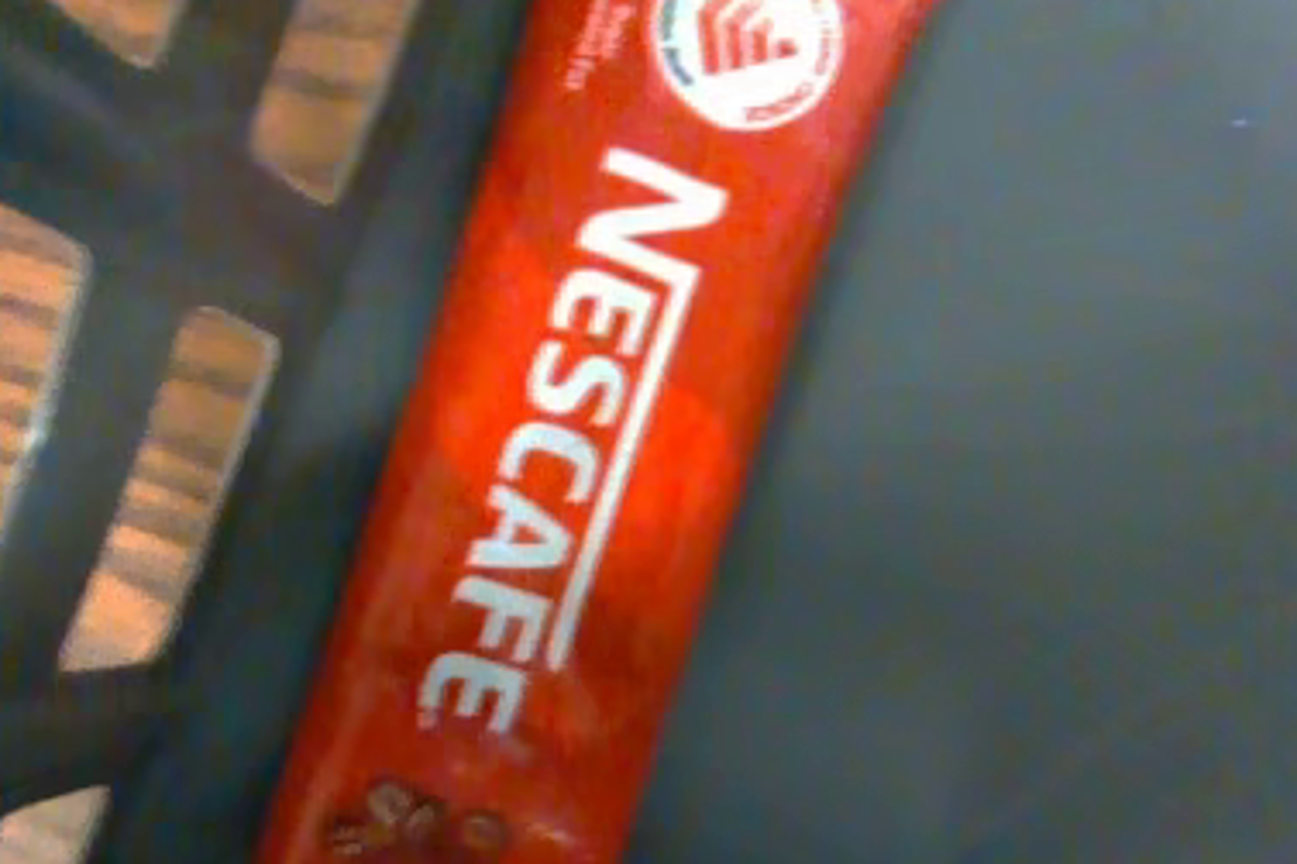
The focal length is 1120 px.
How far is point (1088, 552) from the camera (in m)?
0.095
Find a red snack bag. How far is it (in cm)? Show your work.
Pixel: (710, 49)
Endpoints: (380, 493), (700, 611)
Span in the image = √((700 − 380)² + (611 − 493)²) = 341 px
True span ≈ 2.6 cm
Distance from the camera = focal length × true span / span in the image = 1120 × 2.6 / 341 = 8.5 cm
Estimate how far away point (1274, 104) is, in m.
0.093
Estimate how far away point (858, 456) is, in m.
0.096
